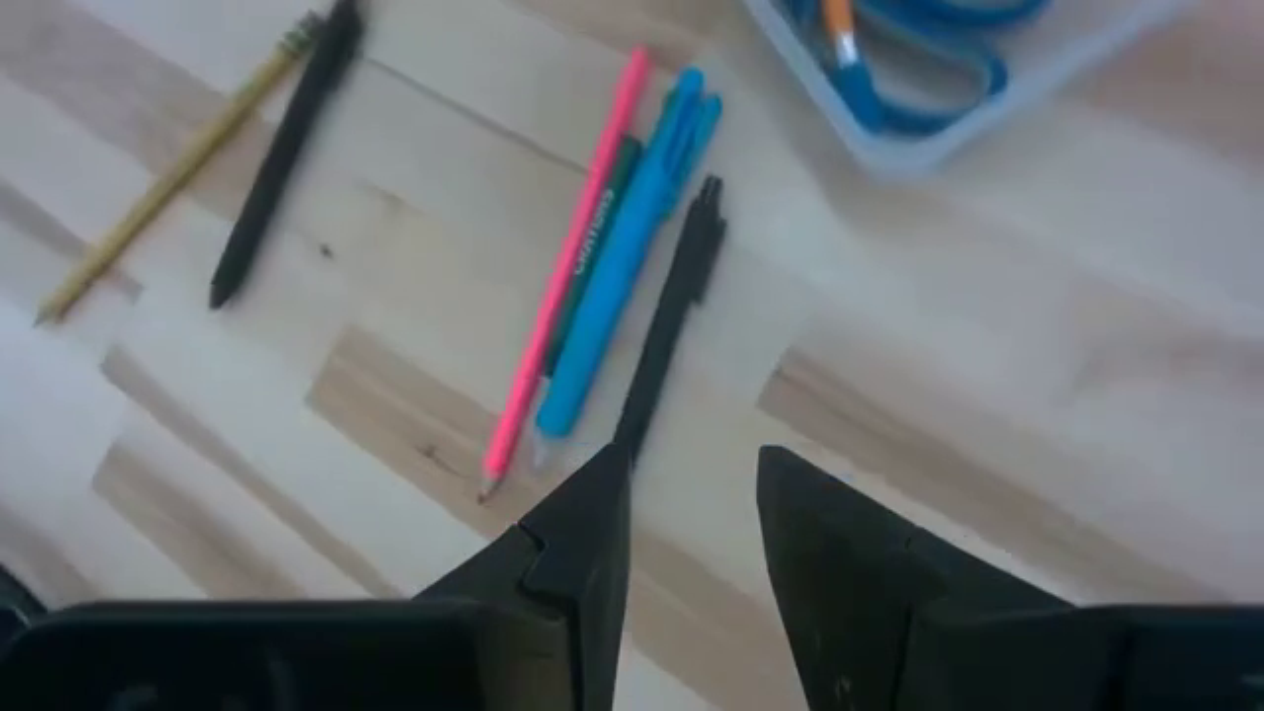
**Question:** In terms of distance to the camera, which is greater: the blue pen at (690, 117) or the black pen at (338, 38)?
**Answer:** The black pen

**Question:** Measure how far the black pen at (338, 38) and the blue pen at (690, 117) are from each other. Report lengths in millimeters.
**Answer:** 152 mm

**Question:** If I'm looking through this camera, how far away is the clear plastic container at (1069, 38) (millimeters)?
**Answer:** 194 mm

